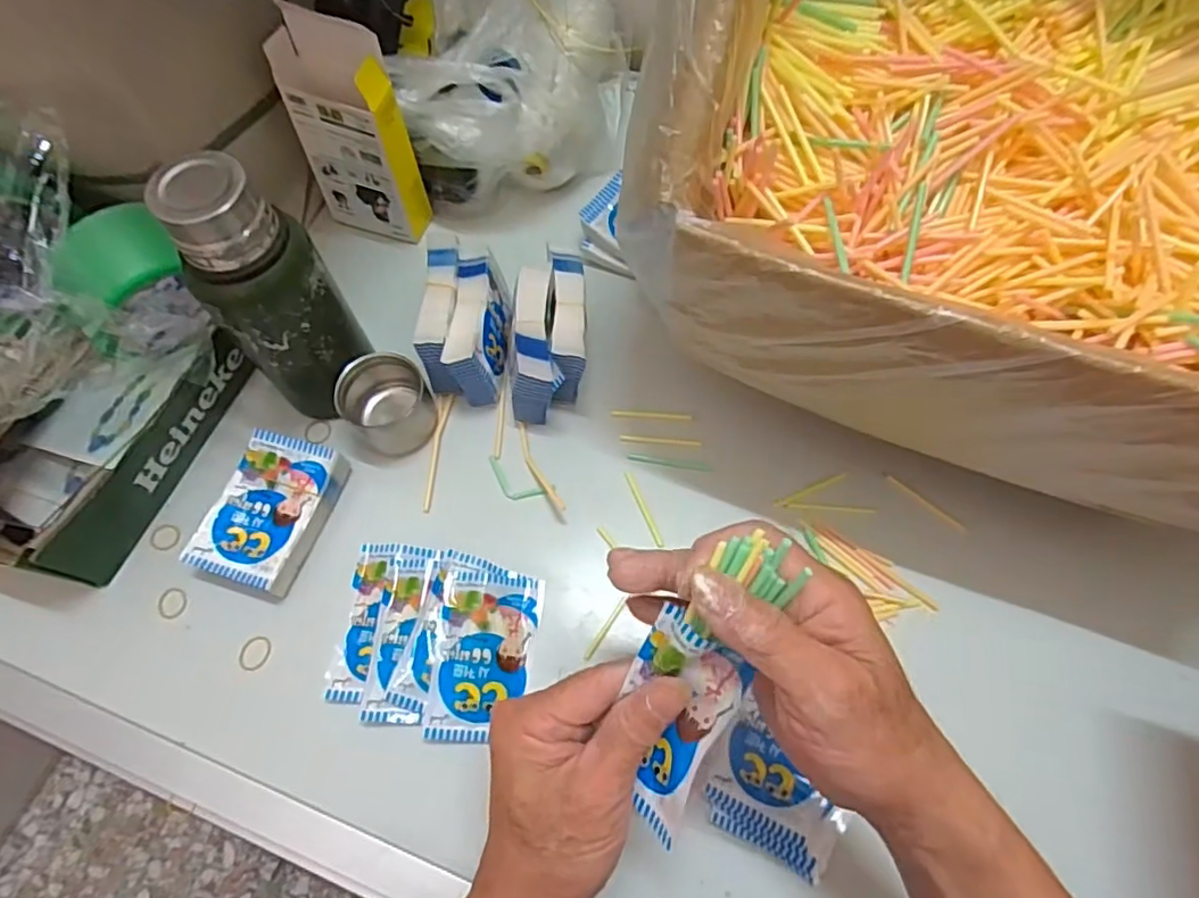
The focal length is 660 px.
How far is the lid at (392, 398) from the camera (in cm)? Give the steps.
Opposite edges: (385, 352), (385, 457)
Actual span ≈ 7.7 cm
Span in the image = 457 - 352 = 105 px
Distance from the camera = focal length × actual span / span in the image = 660 × 7.7 / 105 = 48.4 cm
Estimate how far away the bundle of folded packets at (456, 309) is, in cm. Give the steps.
Opposite edges: (476, 248), (454, 397)
Actual span ≈ 11.4 cm
Span in the image = √((476 - 454)² + (397 - 248)²) = 151 px
Distance from the camera = focal length × actual span / span in the image = 660 × 11.4 / 151 = 49.8 cm
